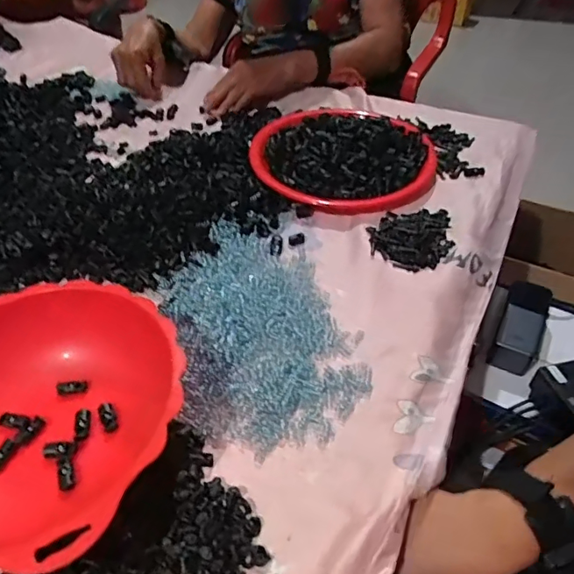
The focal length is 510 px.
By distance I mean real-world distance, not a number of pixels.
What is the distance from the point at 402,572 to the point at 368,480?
7.1 cm

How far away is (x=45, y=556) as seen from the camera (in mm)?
311

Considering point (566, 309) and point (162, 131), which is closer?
point (566, 309)

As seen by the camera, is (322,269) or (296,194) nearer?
(322,269)

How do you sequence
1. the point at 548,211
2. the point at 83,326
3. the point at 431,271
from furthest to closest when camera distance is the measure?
the point at 548,211 → the point at 431,271 → the point at 83,326

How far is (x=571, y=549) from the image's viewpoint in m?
0.38

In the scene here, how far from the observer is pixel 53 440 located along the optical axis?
43.7 centimetres

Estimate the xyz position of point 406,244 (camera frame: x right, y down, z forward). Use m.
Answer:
(0.140, -0.050, 0.597)

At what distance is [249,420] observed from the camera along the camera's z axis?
1.477 feet

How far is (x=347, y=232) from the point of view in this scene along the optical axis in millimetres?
645

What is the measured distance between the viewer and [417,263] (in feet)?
1.92

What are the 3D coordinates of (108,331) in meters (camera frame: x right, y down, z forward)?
(-0.170, 0.042, 0.476)

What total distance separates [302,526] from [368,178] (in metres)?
0.44

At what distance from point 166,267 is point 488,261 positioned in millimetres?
383

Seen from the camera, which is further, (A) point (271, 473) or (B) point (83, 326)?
(B) point (83, 326)

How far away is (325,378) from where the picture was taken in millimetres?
481

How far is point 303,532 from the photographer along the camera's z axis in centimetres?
39.1

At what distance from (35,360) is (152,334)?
0.11m

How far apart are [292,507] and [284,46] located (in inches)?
38.26

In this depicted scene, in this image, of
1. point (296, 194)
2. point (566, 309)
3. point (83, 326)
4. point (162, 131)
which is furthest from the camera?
point (162, 131)

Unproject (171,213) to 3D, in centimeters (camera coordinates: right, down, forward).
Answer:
(-14.0, -8.9, 61.0)

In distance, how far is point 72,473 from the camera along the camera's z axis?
41.3cm

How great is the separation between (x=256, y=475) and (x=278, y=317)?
0.17m
